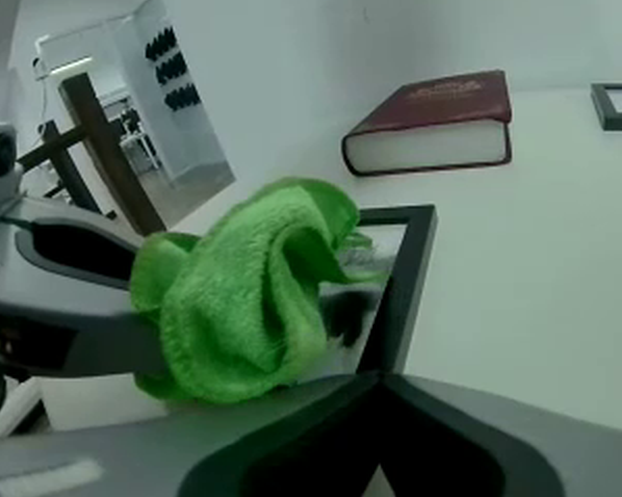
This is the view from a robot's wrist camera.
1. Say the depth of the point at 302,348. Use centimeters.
10.9 cm.
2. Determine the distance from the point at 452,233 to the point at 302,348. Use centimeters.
12.9 cm.
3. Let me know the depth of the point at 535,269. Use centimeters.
13.8 cm.
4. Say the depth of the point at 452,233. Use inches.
7.4 in.
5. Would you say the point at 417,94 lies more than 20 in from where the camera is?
No.
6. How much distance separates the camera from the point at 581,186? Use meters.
0.167 m.
